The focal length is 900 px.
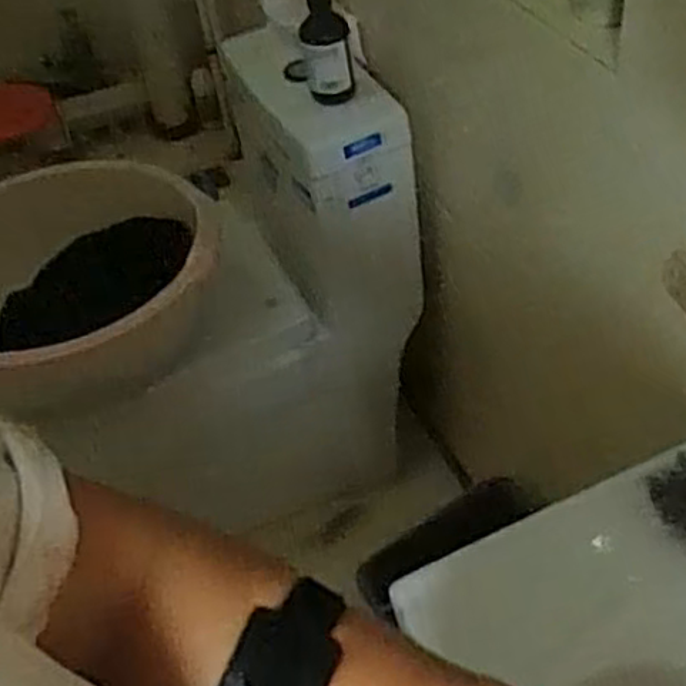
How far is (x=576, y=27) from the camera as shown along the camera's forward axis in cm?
79.8

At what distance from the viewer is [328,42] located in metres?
1.05

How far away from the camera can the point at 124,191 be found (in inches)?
48.95

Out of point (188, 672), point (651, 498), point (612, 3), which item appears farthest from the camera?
point (612, 3)

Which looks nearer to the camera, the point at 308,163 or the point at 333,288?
the point at 308,163

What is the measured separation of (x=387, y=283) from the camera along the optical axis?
1.24m

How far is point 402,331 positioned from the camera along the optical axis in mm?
1300

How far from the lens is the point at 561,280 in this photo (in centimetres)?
115.4

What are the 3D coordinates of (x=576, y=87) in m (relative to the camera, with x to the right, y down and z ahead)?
(0.234, -0.256, 0.862)

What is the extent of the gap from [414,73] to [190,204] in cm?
35.2

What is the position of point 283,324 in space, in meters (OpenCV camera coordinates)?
(-0.083, -0.029, 1.280)

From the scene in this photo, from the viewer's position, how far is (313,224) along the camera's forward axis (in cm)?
120.3

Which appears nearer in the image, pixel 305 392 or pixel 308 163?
pixel 308 163

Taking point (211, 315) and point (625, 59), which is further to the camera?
point (211, 315)

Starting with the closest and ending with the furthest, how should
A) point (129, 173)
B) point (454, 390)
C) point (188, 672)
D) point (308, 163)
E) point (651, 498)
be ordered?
point (188, 672) → point (651, 498) → point (308, 163) → point (129, 173) → point (454, 390)

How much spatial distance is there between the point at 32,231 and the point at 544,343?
2.339 feet

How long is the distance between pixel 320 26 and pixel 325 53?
3.3 centimetres

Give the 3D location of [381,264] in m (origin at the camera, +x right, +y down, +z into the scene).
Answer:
(0.054, -0.109, 1.228)

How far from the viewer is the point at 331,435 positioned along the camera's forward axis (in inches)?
55.85

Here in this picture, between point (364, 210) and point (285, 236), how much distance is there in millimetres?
119

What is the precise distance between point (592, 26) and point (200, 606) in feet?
2.11

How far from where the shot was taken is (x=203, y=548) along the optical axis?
0.36 meters

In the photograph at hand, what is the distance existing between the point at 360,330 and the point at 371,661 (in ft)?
3.09
